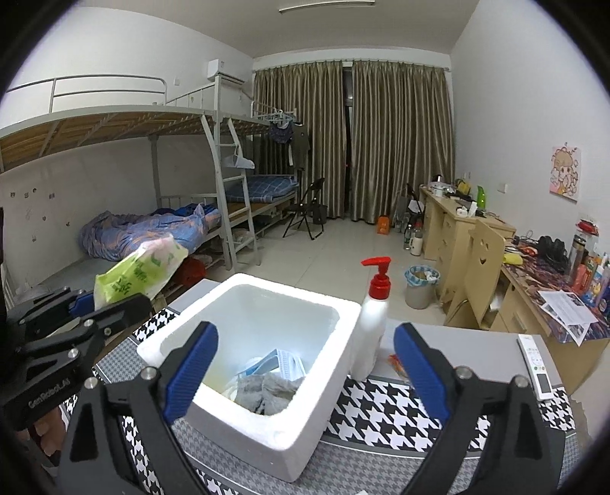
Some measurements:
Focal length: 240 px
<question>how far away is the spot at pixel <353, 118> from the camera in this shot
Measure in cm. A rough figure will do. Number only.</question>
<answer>310</answer>
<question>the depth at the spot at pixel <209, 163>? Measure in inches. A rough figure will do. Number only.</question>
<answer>114</answer>
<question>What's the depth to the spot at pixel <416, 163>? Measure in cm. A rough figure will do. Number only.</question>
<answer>306</answer>
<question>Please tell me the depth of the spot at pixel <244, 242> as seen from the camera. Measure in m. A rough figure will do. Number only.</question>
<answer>2.11</answer>
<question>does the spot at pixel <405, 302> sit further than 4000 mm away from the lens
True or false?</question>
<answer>false</answer>
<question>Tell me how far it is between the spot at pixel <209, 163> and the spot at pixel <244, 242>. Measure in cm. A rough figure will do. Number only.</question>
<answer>165</answer>
